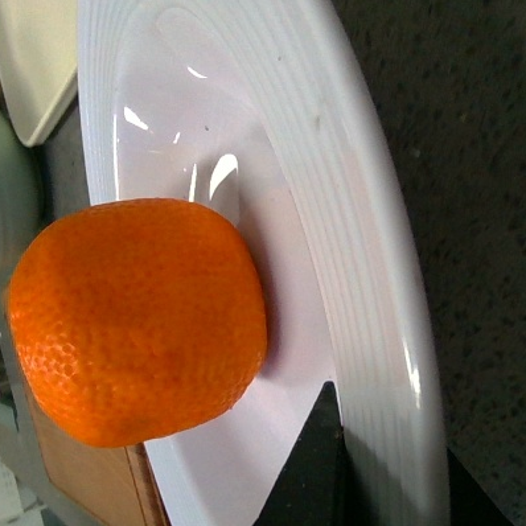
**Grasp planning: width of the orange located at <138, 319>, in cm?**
6.5 centimeters.

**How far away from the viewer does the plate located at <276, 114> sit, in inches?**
2.9 inches.

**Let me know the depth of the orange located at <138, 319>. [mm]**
125 millimeters.

